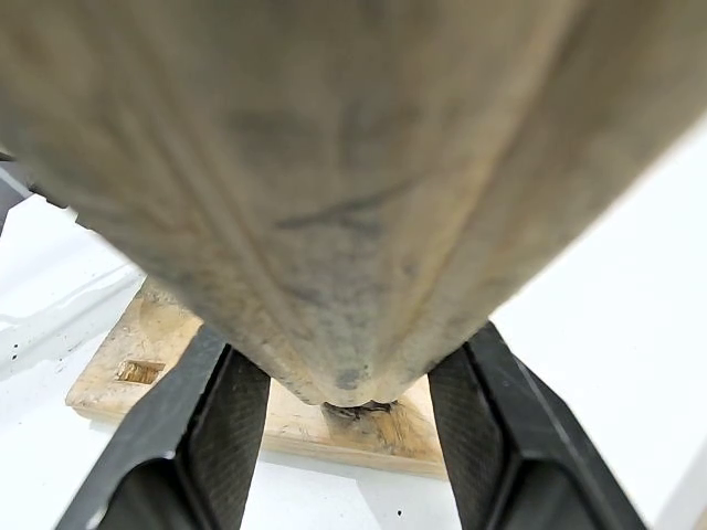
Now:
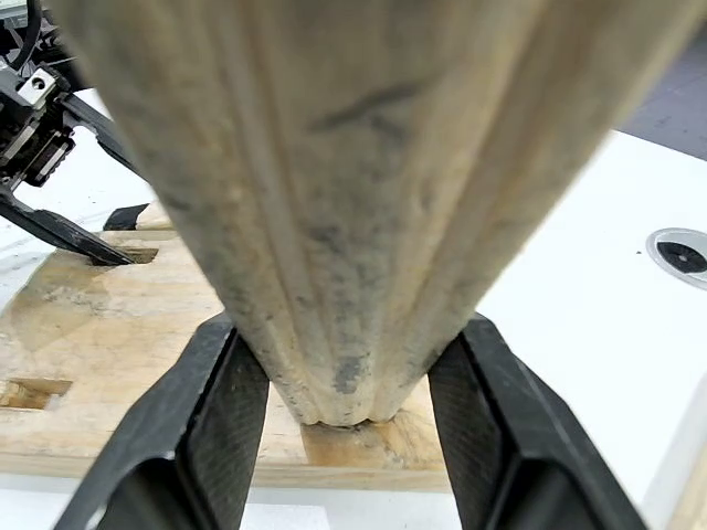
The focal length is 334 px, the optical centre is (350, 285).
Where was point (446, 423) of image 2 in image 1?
on the gripper
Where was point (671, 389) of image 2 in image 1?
out of view
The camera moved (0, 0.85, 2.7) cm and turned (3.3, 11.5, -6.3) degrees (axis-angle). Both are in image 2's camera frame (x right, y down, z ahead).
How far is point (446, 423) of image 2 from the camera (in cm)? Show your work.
In image 1: it moves with the camera, so can't triangulate
Estimated depth ≈ 7.2 cm
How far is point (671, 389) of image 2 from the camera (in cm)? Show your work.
In image 1: out of view, so can't triangulate
Estimated depth ≈ 14.2 cm
